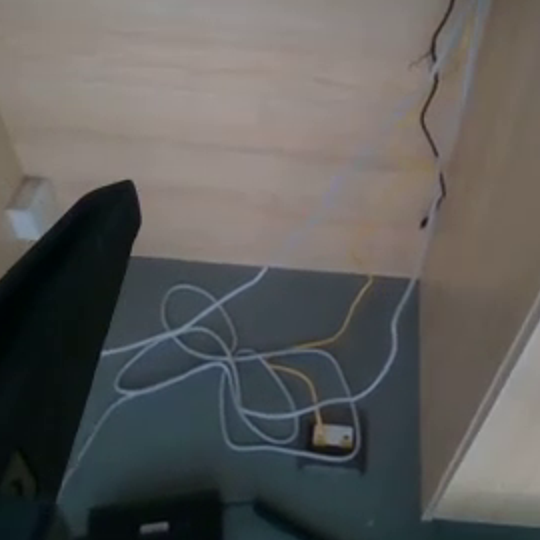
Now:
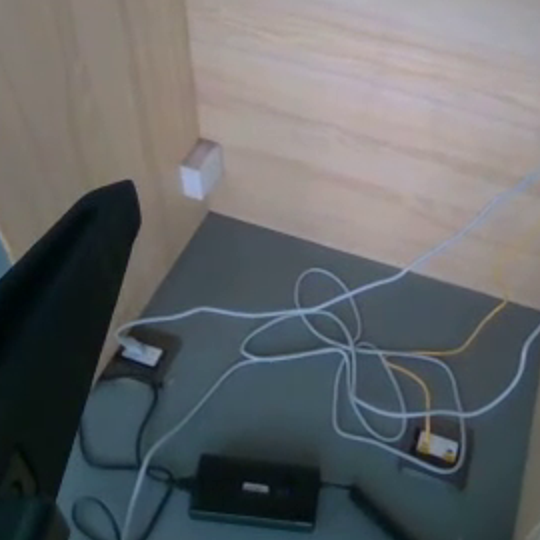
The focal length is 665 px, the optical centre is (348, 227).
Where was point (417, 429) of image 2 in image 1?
[309, 424]
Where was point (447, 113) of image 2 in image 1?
[272, 105]
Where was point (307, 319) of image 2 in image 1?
[179, 339]
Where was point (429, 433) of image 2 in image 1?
[321, 424]
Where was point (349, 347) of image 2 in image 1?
[227, 357]
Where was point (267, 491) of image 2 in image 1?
[167, 527]
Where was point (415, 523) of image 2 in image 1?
[324, 516]
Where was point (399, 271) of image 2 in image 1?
[260, 269]
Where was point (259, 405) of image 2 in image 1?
[144, 439]
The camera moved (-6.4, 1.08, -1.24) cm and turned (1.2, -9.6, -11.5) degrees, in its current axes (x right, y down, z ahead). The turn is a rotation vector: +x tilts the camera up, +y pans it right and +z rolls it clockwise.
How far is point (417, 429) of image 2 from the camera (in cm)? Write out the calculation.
Match in image 1: (309, 424)
Lens distortion: small
Corrected for the turn = (309, 424) rotated by (-1.2, 9.6, 11.5) degrees = (380, 438)
Shift in x = 380 - 417 = -37 px
Pixels from centre = 380 - 348 = 32 px
Depth = (focal length * move right - pixels from centre * move ahead) / shift = (665 * (-6.4) - 32 * (-1.24)) / (-37) = (-4256 - (-39.68)) / (-37) = -4216.32 / (-37) = 114.0 cm
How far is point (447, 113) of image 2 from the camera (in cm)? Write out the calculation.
Match in image 1: (272, 105)
Lens distortion: small
Corrected for the turn = (272, 105) rotated by (-1.2, 9.6, 11.5) degrees = (407, 118)
Shift in x = 407 - 447 = -40 px
Pixels from centre = 407 - 348 = 59 px
Depth = (focal length * move right - pixels from centre * move ahead) / shift = (665 * (-6.4) - 59 * (-1.24)) / (-40) = (-4256 - (-73.16)) / (-40) = -4182.84 / (-40) = 104.6 cm
